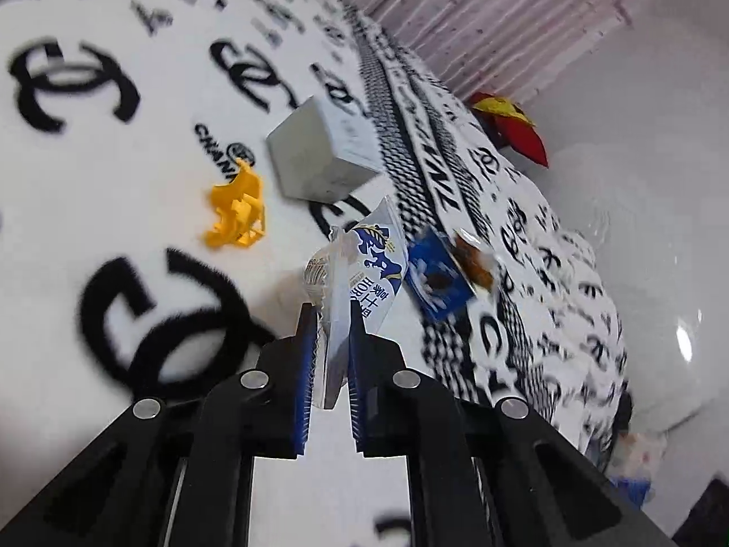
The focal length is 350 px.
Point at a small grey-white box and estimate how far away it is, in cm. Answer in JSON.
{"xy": [322, 154], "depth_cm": 25.1}
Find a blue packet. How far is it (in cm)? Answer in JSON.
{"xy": [435, 279], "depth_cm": 31.5}
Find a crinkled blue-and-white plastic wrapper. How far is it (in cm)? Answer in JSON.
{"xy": [370, 259], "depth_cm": 16.4}
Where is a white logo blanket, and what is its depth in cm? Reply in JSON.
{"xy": [47, 180], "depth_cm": 13.8}
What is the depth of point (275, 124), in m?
0.32
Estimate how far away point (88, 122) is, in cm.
17.2
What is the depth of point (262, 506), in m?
0.13
